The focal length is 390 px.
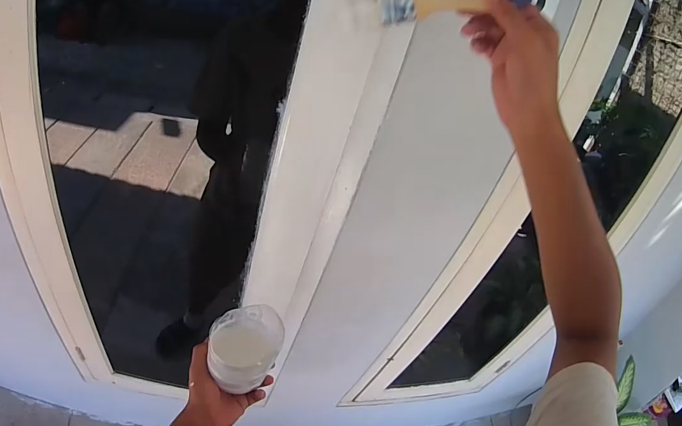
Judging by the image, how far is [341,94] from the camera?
461mm

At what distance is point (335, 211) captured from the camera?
2.039ft

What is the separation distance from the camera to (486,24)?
1.060ft

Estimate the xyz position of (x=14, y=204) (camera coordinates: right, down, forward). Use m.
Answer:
(-0.559, 0.005, 0.502)

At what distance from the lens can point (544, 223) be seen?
35.6 centimetres

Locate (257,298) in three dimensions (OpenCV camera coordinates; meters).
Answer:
(-0.150, 0.158, 0.692)

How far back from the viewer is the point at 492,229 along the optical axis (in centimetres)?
71.9

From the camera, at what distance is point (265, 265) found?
2.099 feet

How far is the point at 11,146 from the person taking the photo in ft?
1.407

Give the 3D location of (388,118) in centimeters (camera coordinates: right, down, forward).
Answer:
(6.6, -12.7, 51.7)

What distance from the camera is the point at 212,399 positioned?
44.5cm

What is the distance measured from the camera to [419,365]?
78.74 inches
